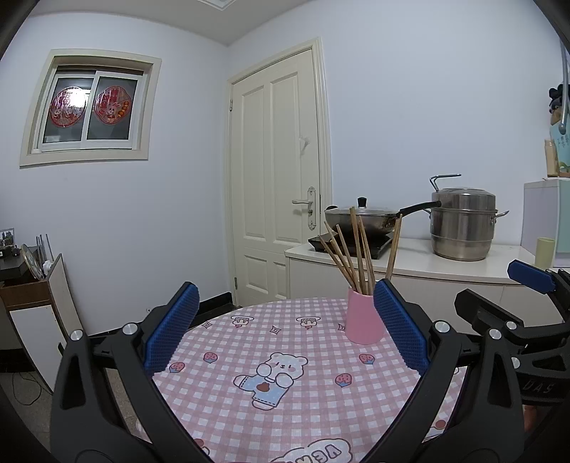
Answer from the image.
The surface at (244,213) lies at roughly 1678 mm from the camera.
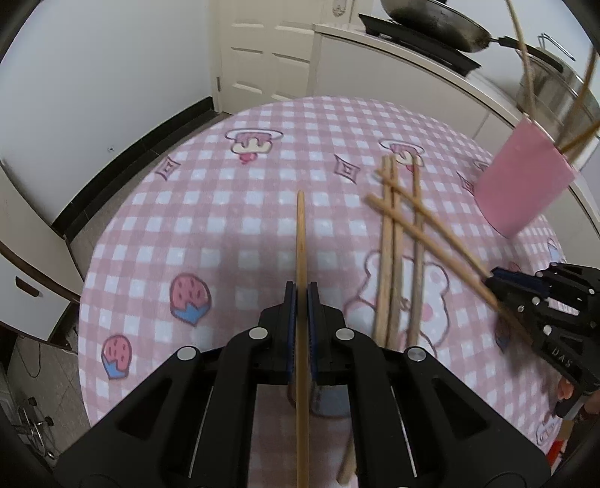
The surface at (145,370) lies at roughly 90 mm from the camera.
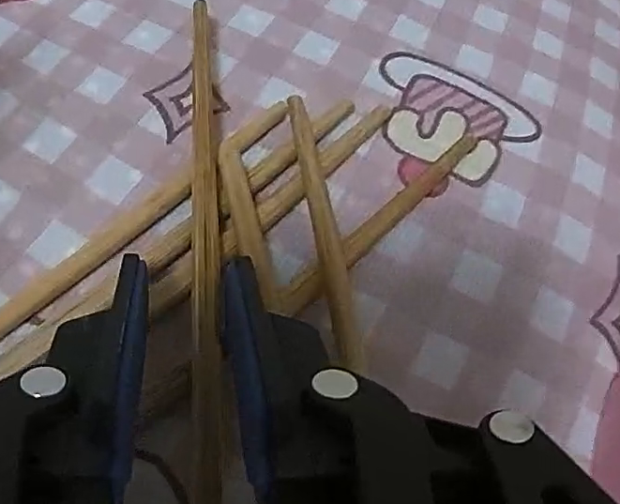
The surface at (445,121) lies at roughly 167 mm from the camera.
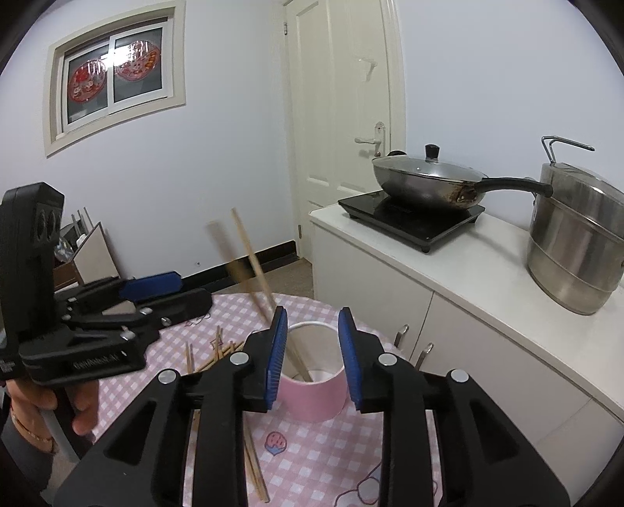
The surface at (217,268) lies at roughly 1662 mm from the camera.
